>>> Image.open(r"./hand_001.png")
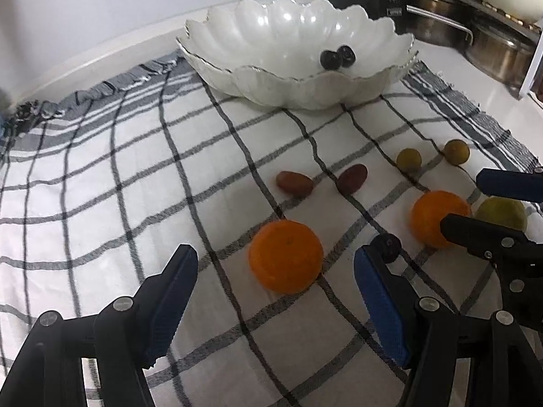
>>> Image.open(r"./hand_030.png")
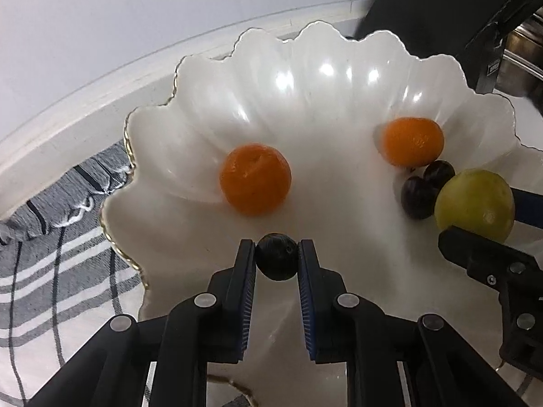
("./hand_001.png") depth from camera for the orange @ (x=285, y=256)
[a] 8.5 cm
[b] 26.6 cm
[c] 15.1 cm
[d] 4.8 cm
[c] 15.1 cm

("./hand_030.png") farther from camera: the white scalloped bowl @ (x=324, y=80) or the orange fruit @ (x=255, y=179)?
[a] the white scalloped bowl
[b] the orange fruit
[a] the white scalloped bowl

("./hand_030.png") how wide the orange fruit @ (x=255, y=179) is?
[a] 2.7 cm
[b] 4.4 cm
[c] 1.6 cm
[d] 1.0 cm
[b] 4.4 cm

